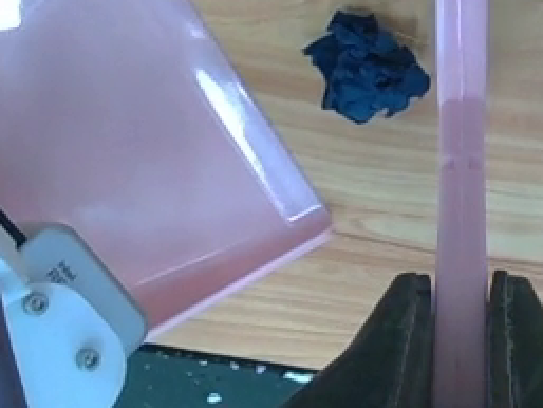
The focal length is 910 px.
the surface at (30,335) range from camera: 0.232 meters
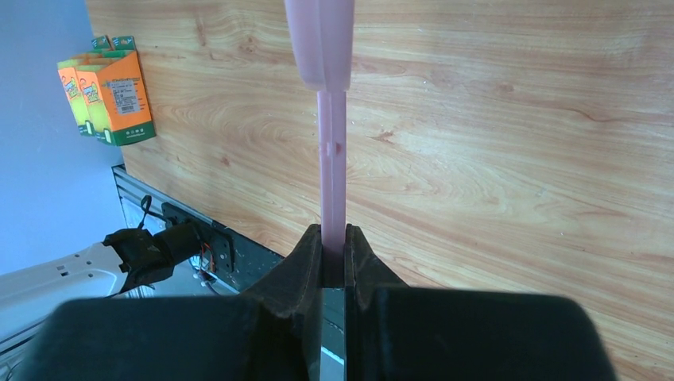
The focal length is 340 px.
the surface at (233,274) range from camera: 0.575 meters
